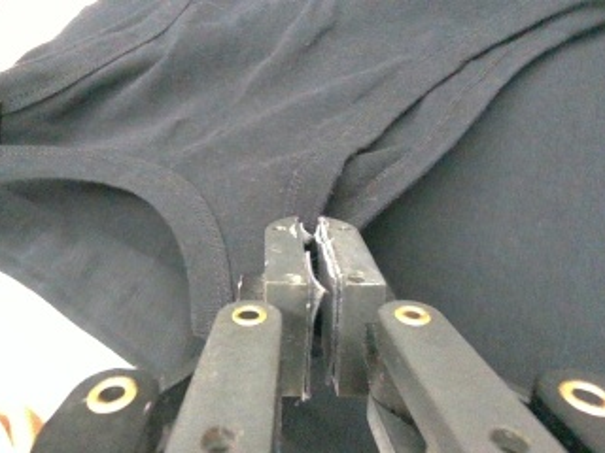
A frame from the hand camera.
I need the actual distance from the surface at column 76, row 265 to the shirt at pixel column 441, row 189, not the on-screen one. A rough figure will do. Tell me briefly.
About 0.16 m.
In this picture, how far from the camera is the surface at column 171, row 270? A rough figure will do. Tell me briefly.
Estimated at 0.16 m.
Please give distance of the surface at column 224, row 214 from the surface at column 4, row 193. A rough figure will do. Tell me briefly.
Straight line: 0.11 m.
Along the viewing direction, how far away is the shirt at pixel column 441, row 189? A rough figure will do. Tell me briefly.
Close to 0.17 m.
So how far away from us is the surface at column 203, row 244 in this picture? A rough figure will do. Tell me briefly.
I'd estimate 0.15 m.
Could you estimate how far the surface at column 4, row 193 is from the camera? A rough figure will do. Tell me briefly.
Maybe 0.19 m.
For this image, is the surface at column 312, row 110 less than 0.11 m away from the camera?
no
